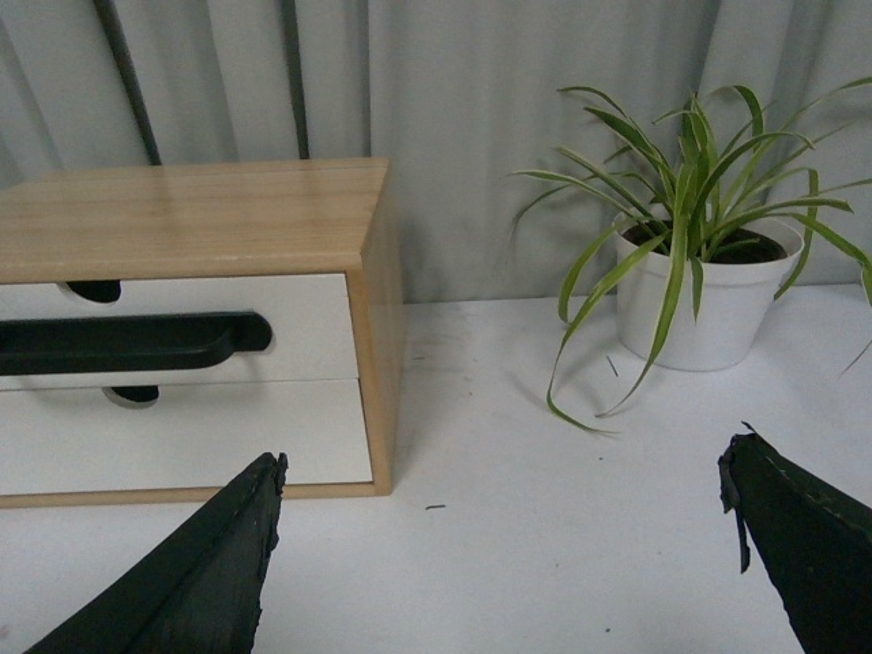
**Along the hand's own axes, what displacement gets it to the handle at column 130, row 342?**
Shift 19.5 centimetres to the left, 9.9 centimetres down and 20.5 centimetres forward.

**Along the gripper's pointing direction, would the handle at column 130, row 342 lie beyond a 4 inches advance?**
yes

